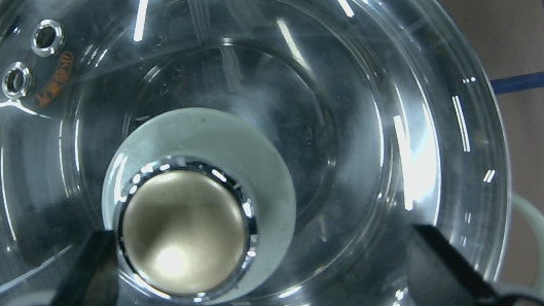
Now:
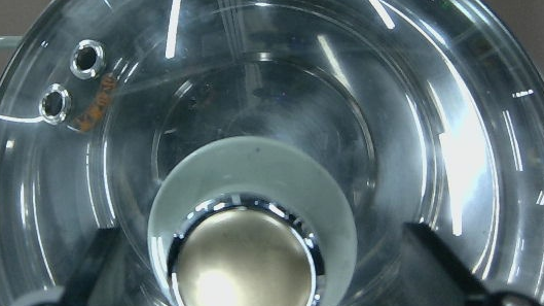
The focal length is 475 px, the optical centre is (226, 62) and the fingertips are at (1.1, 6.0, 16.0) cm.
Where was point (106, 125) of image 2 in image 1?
[76, 108]
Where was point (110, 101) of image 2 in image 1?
[80, 84]
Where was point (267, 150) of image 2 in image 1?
[213, 121]
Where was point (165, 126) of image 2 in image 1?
[134, 109]
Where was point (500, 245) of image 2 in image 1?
[448, 219]
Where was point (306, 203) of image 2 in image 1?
[248, 169]
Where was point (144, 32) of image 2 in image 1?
[111, 16]
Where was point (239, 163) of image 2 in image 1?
[186, 131]
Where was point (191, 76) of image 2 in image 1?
[160, 61]
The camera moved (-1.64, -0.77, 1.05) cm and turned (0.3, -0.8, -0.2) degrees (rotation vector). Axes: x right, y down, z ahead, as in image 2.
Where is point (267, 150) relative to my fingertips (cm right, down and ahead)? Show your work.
Match in image 1: (213, 121)
Lens distortion: small
Without the rotation = (213, 121) rotated by (-0.3, 0.8, 0.2) degrees = (219, 123)
Parallax in x = 219 - 267 = -48 px
Pixels from centre = 219 - 226 = -7 px
Depth = (focal length * move right - pixels from centre * move ahead) / parallax = (475 * (-1.64) - (-7) * 1.05) / (-48) = (-779 - (-7.35)) / (-48) = -771.65 / (-48) = 16.1 cm
Right of the camera = (x - centre x) * depth / focal length = (267 - 226) * 16.1 / 475 = 1.4 cm
Down from the camera = (y - centre y) * depth / focal length = (150 - 62) * 16.1 / 475 = 3.0 cm
From the fingertips = (right, down, depth) - fingertips = (1.4, 3.0, 16.1) - (1.1, 6.0, 16.0) = (0.3, -3.0, 0.1) cm
If I closed now, would that point be between the fingertips? no
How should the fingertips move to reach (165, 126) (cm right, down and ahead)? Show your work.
Match in image 1: (134, 109)
Lens distortion: small
Without the rotation = (134, 109) rotated by (-0.3, 0.8, 0.2) degrees = (141, 111)
Parallax in x = 141 - 165 = -24 px
Pixels from centre = 141 - 226 = -85 px
Depth = (focal length * move right - pixels from centre * move ahead) / parallax = (475 * (-1.64) - (-85) * 1.05) / (-24) = (-779 - (-89.25)) / (-24) = -689.75 / (-24) = 28.7 cm
Right of the camera = (x - centre x) * depth / focal length = (165 - 226) * 28.7 / 475 = -3.7 cm
Down from the camera = (y - centre y) * depth / focal length = (126 - 62) * 28.7 / 475 = 3.9 cm
From the fingertips = (right, down, depth) - fingertips = (-3.7, 3.9, 28.7) - (1.1, 6.0, 16.0) = (-4.8, -2.1, 12.7) cm
If I closed now, would that point be between the fingertips? no
